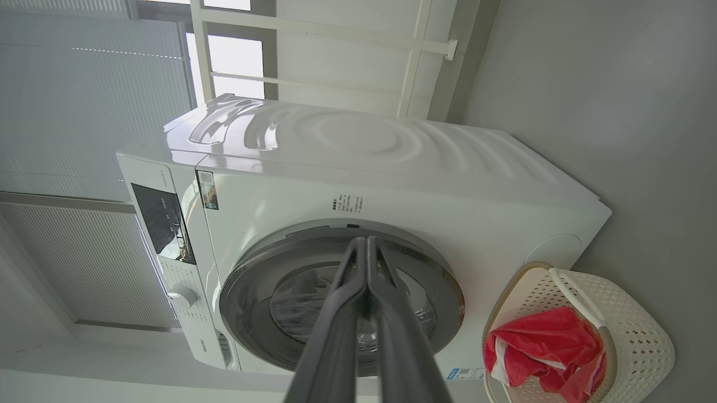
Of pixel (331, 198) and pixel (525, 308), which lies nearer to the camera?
Pixel (331, 198)
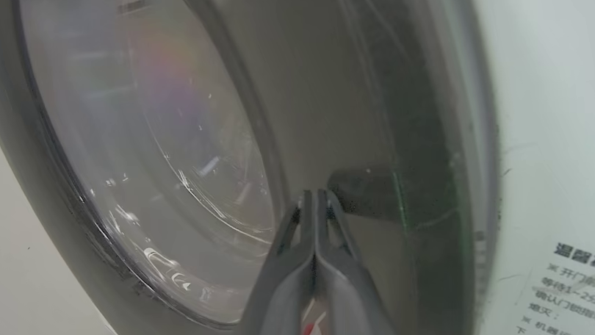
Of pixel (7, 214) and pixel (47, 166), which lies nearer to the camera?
Pixel (47, 166)
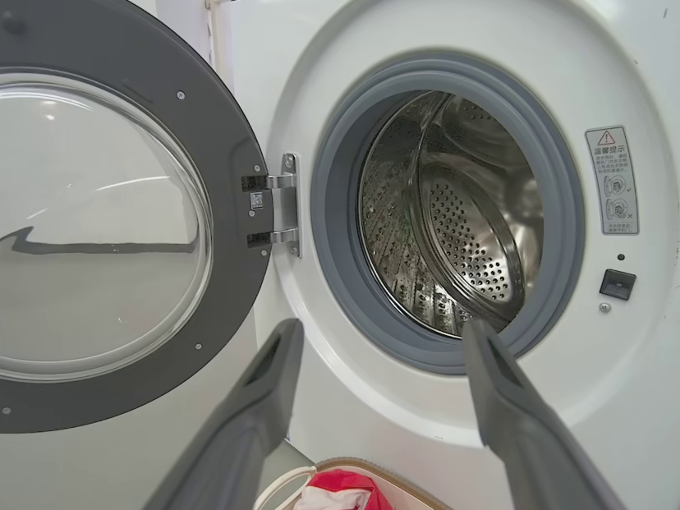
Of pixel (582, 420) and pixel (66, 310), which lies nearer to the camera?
Pixel (582, 420)
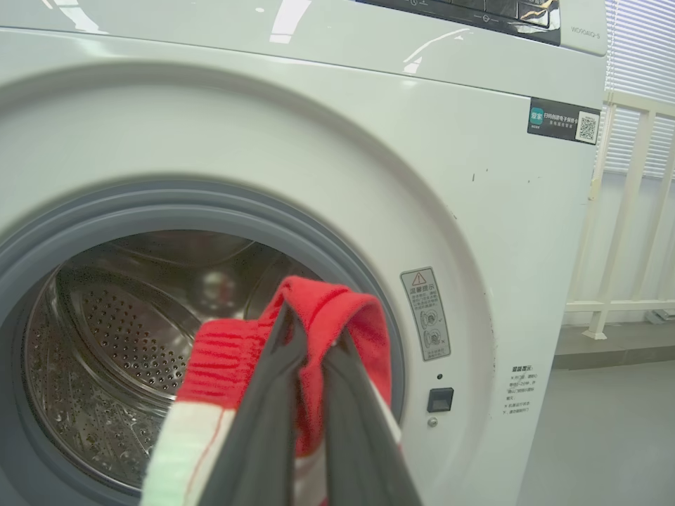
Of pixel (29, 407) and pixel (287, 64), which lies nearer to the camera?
Pixel (287, 64)
